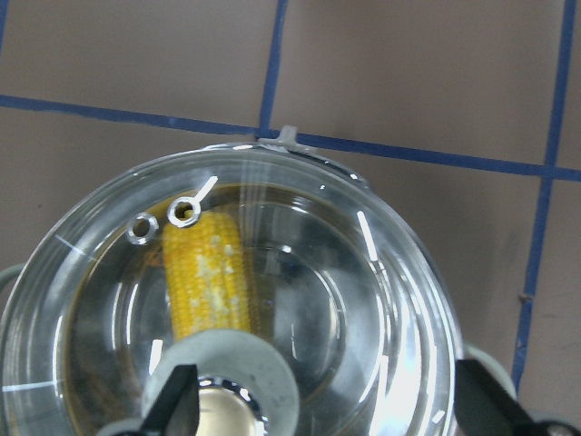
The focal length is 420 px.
Is pixel x=231, y=112 or pixel x=437, y=344 the nearer one?
pixel x=437, y=344

Is pixel x=54, y=422 or pixel x=34, y=52 the nearer one?
pixel x=54, y=422

Is pixel x=541, y=102 or pixel x=12, y=310 the nearer one?
pixel x=12, y=310

What's the depth of pixel x=75, y=168 in this frame?
0.362 m

